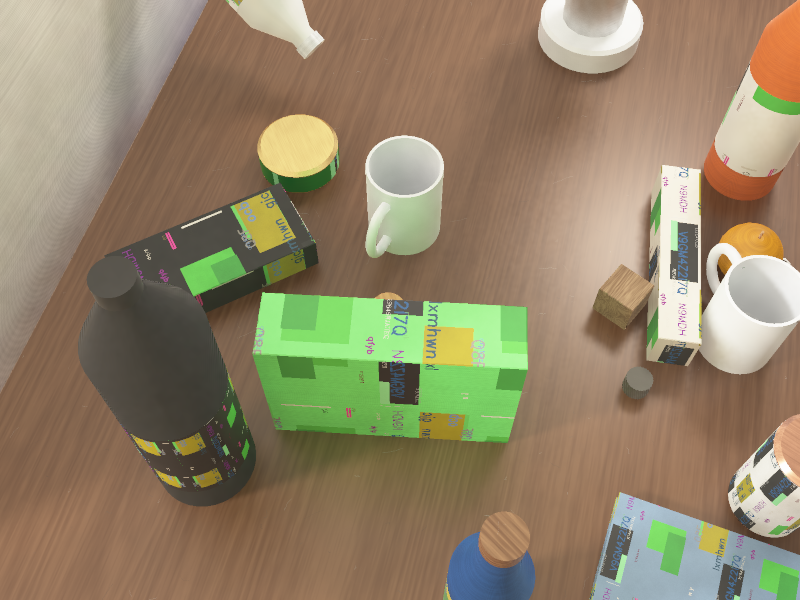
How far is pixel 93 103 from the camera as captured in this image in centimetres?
100.3

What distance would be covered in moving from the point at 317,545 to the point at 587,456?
252 mm

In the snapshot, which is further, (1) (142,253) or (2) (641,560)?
(1) (142,253)

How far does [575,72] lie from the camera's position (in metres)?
1.05

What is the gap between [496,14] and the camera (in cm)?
110.0

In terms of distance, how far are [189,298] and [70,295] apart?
33.6cm

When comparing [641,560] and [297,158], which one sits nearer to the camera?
[641,560]

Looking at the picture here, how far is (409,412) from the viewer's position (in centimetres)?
77.8

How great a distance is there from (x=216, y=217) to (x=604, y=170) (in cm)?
41.3

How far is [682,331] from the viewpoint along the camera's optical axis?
32.65 inches

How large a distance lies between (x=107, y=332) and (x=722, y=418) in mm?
555

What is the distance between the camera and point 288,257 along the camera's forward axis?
886 millimetres

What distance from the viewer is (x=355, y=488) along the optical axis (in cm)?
80.4

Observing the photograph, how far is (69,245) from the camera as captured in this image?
102.2 centimetres

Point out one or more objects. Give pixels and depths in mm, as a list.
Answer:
- can [299,153]: 948 mm

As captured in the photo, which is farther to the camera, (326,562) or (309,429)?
(309,429)

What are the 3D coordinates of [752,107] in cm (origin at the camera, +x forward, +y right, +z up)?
(86.1, 33.3, 18.2)

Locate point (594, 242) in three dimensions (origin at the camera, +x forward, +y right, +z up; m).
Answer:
(0.934, 0.199, 0.059)
